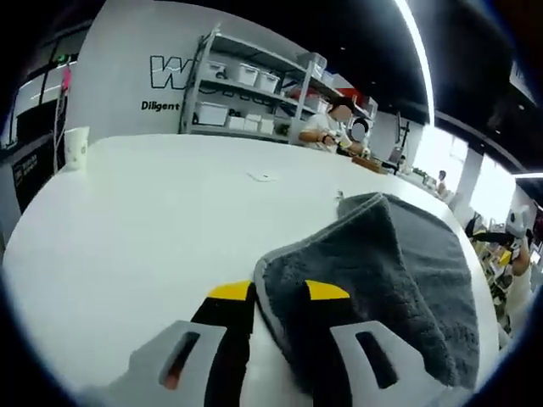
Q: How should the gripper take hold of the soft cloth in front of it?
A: Pinch it by an edge or corner and lift it gently so that it doesn't bunch up.
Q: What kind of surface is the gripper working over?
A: A smooth white tabletop
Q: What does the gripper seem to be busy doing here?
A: It seems to be folding or spreading out a dark grey towel.
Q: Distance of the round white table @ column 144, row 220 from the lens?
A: 15.7cm, roughly.
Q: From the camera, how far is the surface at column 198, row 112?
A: It's about 182.7cm away.
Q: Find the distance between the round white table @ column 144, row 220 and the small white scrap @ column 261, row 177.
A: roughly 25.7cm
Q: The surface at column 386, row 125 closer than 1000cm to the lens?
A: yes
